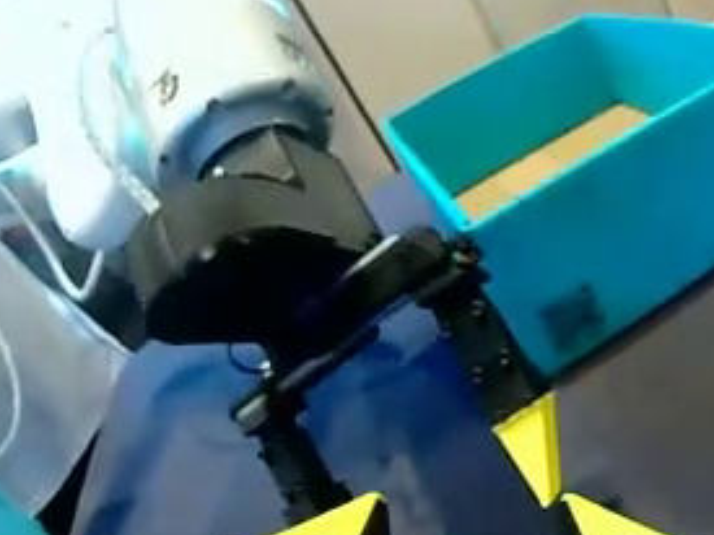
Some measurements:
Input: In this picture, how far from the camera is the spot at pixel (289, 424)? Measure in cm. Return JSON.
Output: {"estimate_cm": 24}
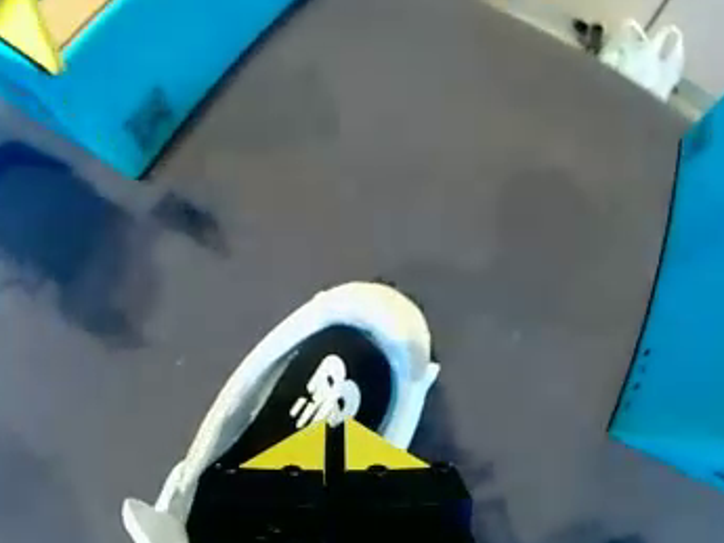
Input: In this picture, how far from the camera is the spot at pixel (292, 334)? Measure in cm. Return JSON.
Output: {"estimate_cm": 21}
